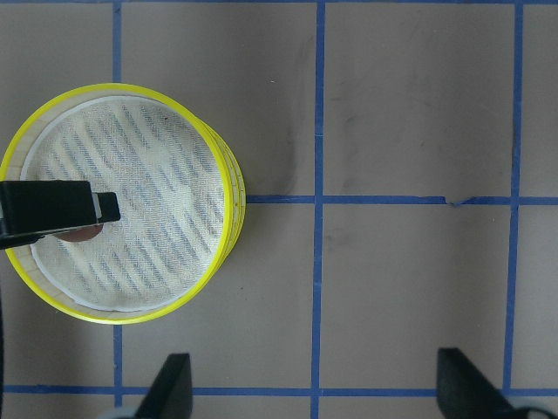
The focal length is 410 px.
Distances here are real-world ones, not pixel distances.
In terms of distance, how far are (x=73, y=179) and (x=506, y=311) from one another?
1.692 feet

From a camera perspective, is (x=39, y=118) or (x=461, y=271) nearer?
(x=39, y=118)

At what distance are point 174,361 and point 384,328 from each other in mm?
407

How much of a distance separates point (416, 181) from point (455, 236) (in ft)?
0.271

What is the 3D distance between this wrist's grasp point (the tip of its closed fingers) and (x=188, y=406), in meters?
0.049

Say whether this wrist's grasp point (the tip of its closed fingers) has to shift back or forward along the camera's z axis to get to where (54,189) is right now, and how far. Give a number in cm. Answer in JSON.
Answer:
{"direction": "forward", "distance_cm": 10.1}

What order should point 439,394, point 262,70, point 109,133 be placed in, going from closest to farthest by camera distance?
point 439,394 < point 109,133 < point 262,70

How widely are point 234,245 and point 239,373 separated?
0.159m

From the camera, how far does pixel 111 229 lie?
0.405 meters

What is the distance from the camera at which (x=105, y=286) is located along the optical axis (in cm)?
40.5

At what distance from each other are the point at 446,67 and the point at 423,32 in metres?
0.049

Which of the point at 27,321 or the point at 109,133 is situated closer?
the point at 109,133

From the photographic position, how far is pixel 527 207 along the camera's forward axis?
48.8cm

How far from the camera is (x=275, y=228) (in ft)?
1.606

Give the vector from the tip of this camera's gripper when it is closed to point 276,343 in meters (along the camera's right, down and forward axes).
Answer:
(-0.016, 0.105, 0.338)

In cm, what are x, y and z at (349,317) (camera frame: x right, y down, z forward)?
(8.5, 13.0, 49.6)

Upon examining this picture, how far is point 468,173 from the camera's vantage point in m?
0.485

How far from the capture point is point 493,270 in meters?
0.492

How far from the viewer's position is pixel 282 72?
18.82 inches

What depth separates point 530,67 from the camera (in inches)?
18.80

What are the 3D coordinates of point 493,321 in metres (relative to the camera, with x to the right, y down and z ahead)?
(0.263, 0.136, 0.496)

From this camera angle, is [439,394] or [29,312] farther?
[29,312]

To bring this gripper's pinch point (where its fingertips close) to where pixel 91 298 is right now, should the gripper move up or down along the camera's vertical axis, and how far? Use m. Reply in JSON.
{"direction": "down", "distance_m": 0.029}

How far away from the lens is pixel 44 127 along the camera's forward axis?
38.0cm

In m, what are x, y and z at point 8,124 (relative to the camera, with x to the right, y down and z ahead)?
(-0.326, -0.104, 0.483)

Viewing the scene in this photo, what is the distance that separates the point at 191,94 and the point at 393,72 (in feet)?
0.789

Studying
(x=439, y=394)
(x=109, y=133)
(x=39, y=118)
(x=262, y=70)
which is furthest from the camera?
(x=262, y=70)
